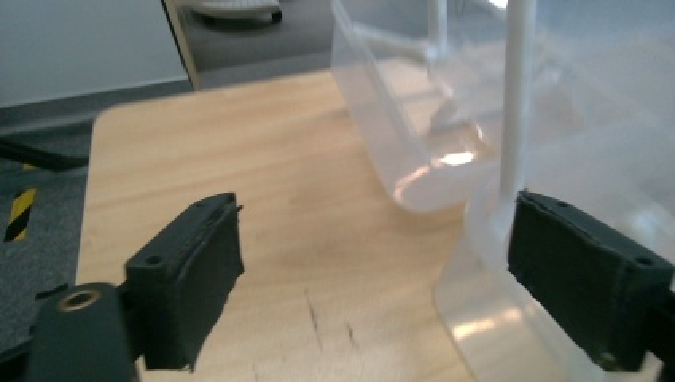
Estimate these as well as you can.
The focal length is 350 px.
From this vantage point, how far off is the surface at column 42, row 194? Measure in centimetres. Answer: 99.7 centimetres
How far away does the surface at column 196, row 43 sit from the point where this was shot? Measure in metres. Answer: 1.558 metres
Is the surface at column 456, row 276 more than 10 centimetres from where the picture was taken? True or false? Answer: True
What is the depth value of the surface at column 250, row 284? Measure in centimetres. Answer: 24.3 centimetres
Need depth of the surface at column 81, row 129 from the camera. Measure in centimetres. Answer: 118.7 centimetres
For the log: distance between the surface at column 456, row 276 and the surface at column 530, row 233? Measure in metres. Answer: 0.173 metres
